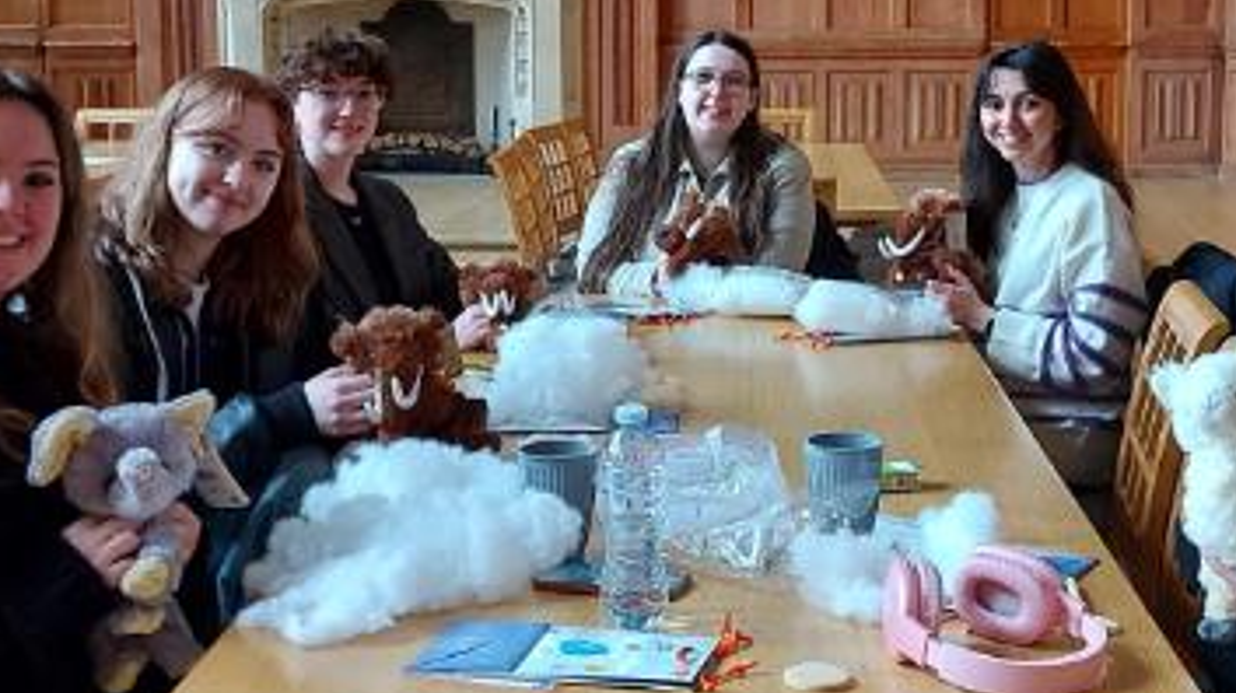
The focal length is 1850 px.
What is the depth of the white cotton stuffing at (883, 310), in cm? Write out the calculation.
Opposite edges: (790, 313), (955, 323)
Actual size: about 27.8 cm
Size in pixels = sqrt((955 - 790)^2 + (323 - 313)^2) = 165 px
Depth = focal length * actual size / size in pixels = 1850 * 27.8 / 165 = 311.7 cm
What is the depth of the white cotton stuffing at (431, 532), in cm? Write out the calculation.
Opposite edges: (239, 614), (582, 527)
Actual size: about 34.9 cm
Size in pixels = sqrt((582 - 239)^2 + (614 - 527)^2) = 354 px
Depth = focal length * actual size / size in pixels = 1850 * 34.9 / 354 = 182.4 cm
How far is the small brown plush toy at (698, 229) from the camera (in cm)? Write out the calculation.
Opposite edges: (691, 191), (691, 266)
Actual size: about 14.5 cm
Size in pixels = 266 - 191 = 75 px
Depth = focal length * actual size / size in pixels = 1850 * 14.5 / 75 = 357.7 cm
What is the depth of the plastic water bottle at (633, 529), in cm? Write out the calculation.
Opposite edges: (632, 402), (636, 629)
Actual size: about 22.2 cm
Size in pixels = sqrt((636 - 632)^2 + (629 - 402)^2) = 227 px
Depth = focal length * actual size / size in pixels = 1850 * 22.2 / 227 = 180.9 cm
